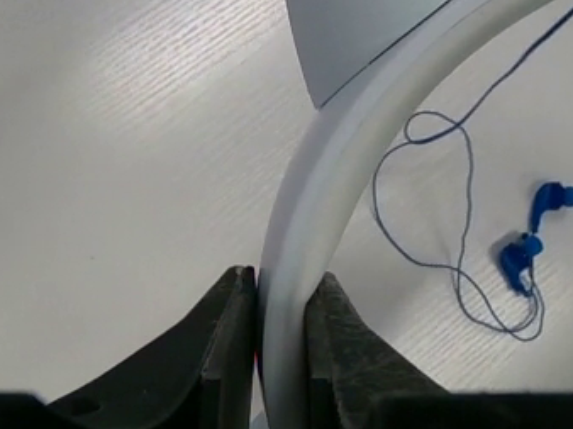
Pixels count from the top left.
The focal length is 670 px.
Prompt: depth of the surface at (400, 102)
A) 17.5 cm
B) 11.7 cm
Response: B

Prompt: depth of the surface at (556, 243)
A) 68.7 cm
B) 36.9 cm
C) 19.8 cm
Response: B

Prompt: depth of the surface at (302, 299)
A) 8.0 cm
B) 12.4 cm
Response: B

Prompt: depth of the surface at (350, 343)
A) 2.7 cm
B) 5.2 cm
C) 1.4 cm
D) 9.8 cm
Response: D

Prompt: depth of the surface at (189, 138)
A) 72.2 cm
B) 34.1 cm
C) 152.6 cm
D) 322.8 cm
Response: B

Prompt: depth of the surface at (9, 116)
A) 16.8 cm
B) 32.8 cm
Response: B

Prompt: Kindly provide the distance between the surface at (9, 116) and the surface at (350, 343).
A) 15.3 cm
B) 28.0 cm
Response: B

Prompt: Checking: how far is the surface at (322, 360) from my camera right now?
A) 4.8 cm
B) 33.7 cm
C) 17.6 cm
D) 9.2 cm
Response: D

